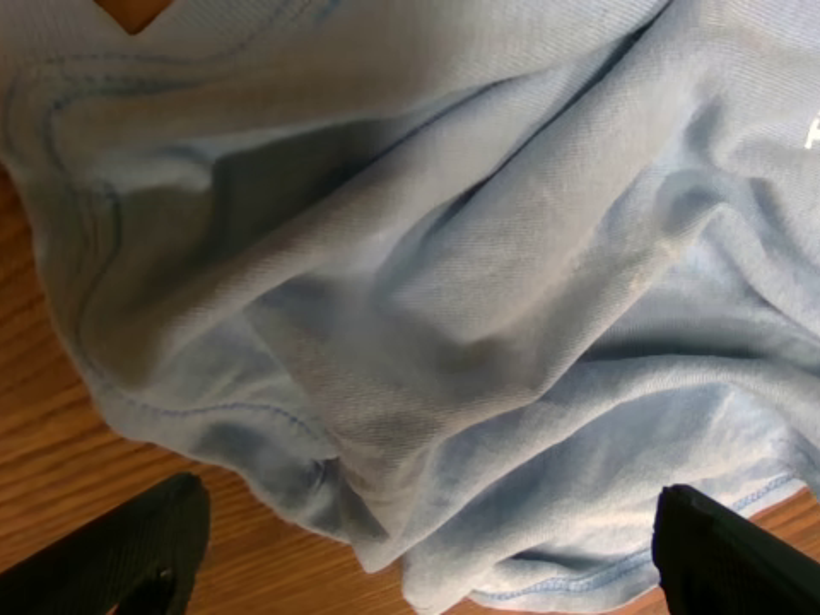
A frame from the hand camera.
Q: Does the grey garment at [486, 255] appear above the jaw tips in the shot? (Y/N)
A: Y
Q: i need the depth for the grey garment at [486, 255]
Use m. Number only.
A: 0.140
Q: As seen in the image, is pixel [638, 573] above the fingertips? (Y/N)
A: N
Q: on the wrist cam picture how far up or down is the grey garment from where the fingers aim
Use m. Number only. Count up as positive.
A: +0.023
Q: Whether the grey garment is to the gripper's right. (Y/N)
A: Y
